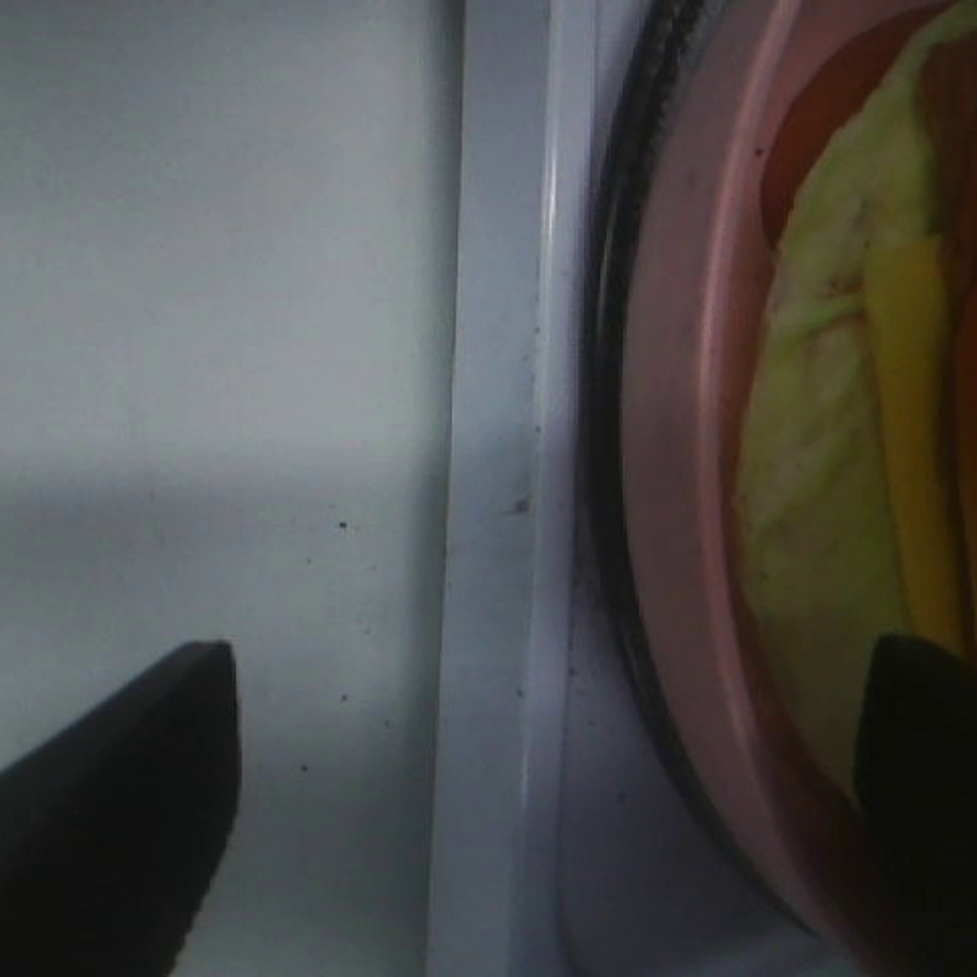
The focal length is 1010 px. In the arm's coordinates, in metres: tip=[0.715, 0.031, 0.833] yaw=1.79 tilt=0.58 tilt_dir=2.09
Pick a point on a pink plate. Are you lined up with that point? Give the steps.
Pink plate: at (703, 249)
Where the gripper would land: (314, 547)
Offset right in the image ~ 0.023 m
Offset up in the image ~ 0.054 m
Image right, in the arm's axes = (cos(yaw), sin(yaw)) = (cos(1.79), sin(1.79)) = (-0.217, 0.976)
Image up, in the arm's axes = (-sin(yaw), cos(yaw)) = (-0.976, -0.217)
Move = offset right * image right + offset up * image up = 0.023 * (-0.217, 0.976) + 0.054 * (-0.976, -0.217) = (-0.058, 0.011) m
Target = tip + move = (0.715, 0.031) + (-0.058, 0.011) = (0.657, 0.042) m
Distance to move = sqrt((-0.058)**2 + 0.011**2) = 0.059 m
Lined up (within 0.02 m)? 0.059 >= 0.02, so no
